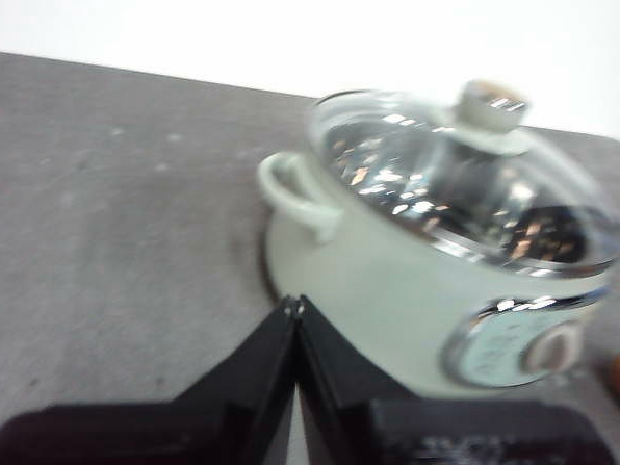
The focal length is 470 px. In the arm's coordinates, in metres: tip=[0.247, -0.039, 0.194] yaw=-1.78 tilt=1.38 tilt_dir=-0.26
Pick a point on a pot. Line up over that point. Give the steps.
Pot: pixel (412, 308)
Going straight down, the gripper lands: below the picture
Offset right in the picture ≈ 0.092 m
Offset up in the picture ≈ 0.110 m
Picture right, in the arm's axes = (cos(yaw), sin(yaw)) = (cos(-1.78), sin(-1.78)) = (-0.208, -0.978)
Picture up, in the arm's axes = (-sin(yaw), cos(yaw)) = (0.978, -0.208)
Move = offset right × picture right + offset up × picture up = 0.092 × (-0.208, -0.978) + 0.110 × (0.978, -0.208) = (0.088, -0.113) m
New position = tip + move = (0.247, -0.039) + (0.088, -0.113) = (0.335, -0.152) m
Distance to move = √(0.088² + (-0.113)²) = 0.143 m
Lined up already (within 0.02 m)? 0.143 ≥ 0.02, so no
